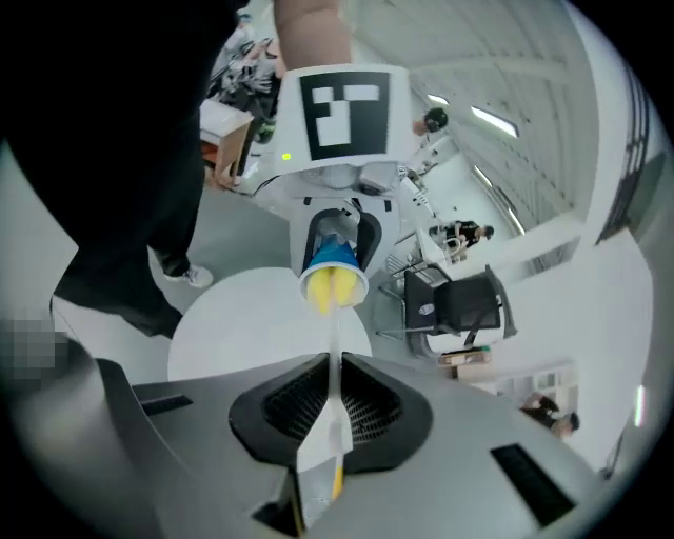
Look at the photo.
1. Which is closest to the camera between the spot at pixel 253,319 and the cup @ 335,260?
The nearer one is the cup @ 335,260.
2. Depth to the spot at pixel 218,362, please. I need it in meters. Roughly is fine.
0.24 metres from the camera.
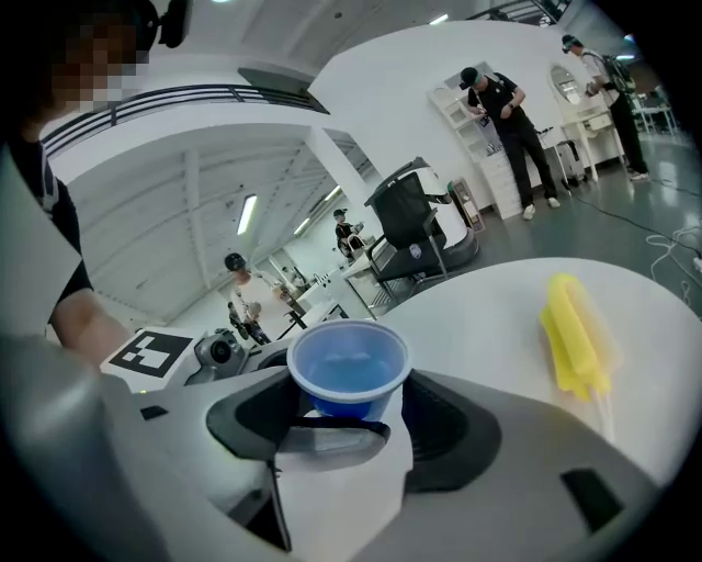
3. Which is closest to the camera between the spot at pixel 324,395 and the spot at pixel 359,159?
The nearer one is the spot at pixel 324,395.
4. Depth to the spot at pixel 420,150, please. I need it in meters. Roughly is fine.
1.90 metres from the camera.
